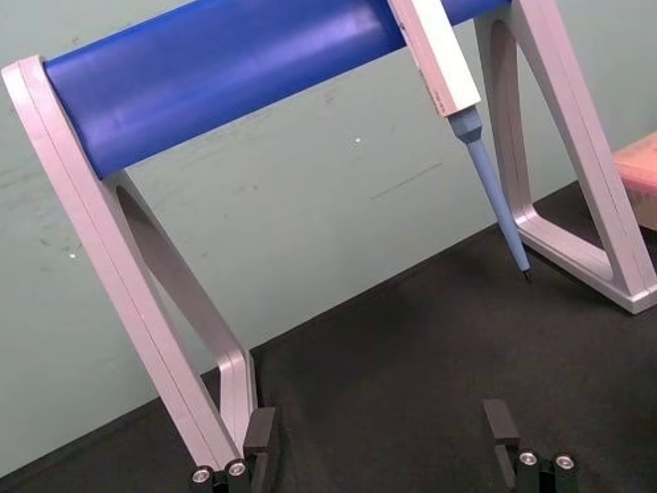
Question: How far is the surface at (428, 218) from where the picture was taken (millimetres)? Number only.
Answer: 738

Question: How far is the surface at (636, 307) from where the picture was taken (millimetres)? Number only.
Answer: 299

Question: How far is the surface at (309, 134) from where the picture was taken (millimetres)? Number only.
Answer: 660

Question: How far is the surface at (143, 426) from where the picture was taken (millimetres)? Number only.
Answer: 407

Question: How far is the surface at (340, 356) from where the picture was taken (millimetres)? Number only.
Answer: 392

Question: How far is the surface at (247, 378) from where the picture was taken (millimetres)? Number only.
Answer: 395

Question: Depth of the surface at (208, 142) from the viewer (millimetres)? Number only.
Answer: 635

